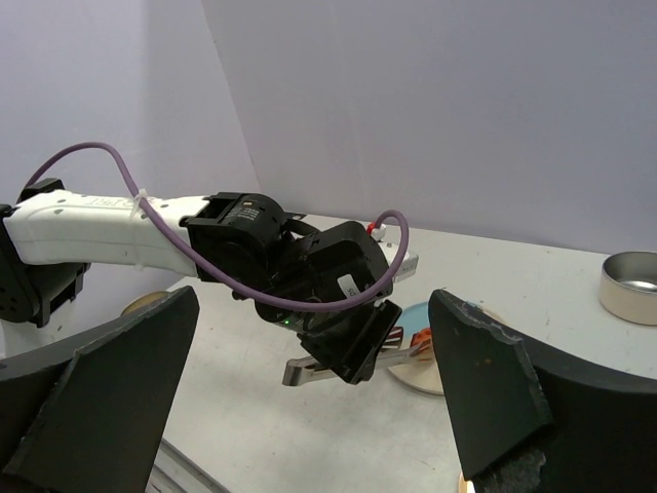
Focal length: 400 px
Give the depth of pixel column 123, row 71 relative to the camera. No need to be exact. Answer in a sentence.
The depth is 90 centimetres.
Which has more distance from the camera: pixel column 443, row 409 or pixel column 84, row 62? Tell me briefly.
Probably pixel column 84, row 62.
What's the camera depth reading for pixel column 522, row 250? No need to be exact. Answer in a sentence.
That's 83 centimetres.
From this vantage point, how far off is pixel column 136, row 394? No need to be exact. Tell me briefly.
Approximately 10 centimetres.
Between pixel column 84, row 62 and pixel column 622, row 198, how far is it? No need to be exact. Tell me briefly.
Just about 109 centimetres.
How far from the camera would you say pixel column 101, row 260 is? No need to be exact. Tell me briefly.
Around 37 centimetres.
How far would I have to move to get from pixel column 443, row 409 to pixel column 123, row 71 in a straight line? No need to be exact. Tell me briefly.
Roughly 95 centimetres.
